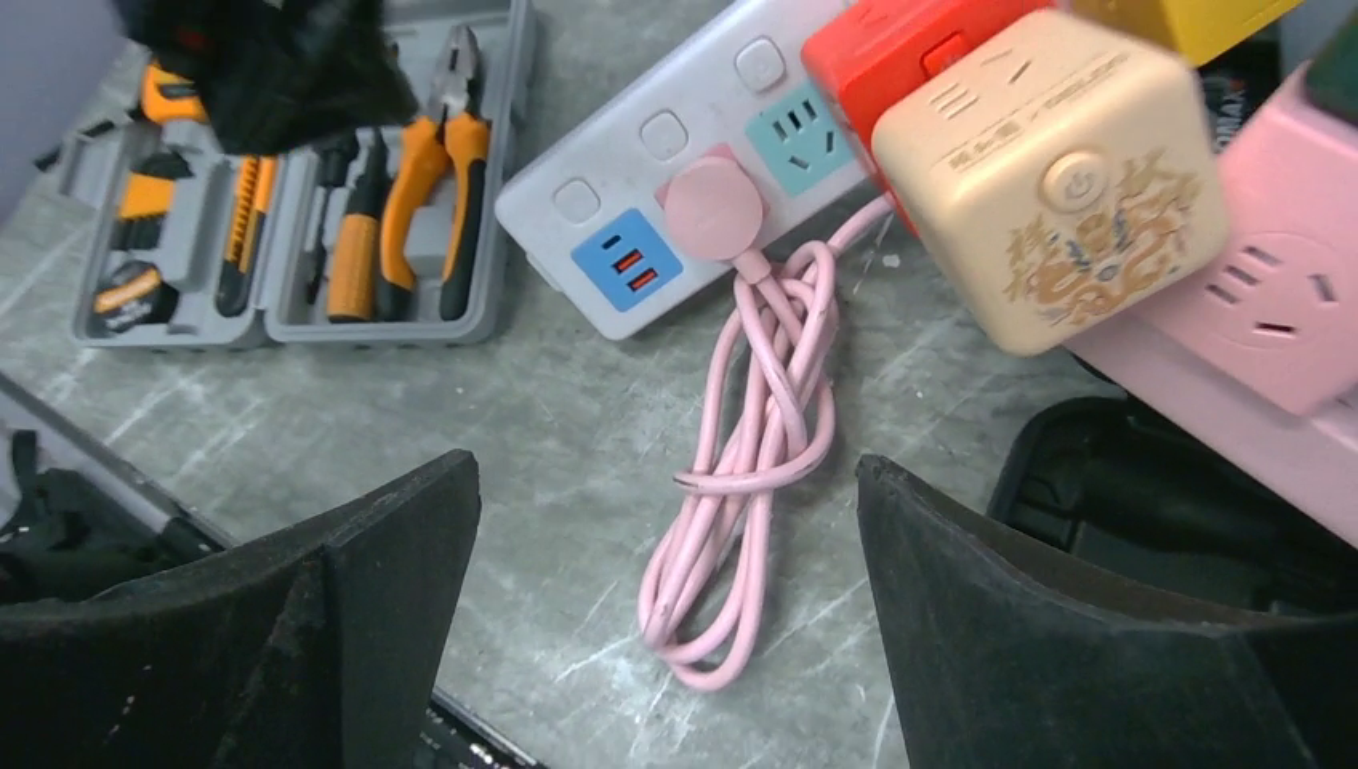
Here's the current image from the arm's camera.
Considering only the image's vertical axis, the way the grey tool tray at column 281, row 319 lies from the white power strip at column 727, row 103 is down.
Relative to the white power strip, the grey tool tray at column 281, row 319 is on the left in the image.
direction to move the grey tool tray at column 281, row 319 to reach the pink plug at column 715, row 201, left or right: right
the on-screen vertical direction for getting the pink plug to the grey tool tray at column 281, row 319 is down
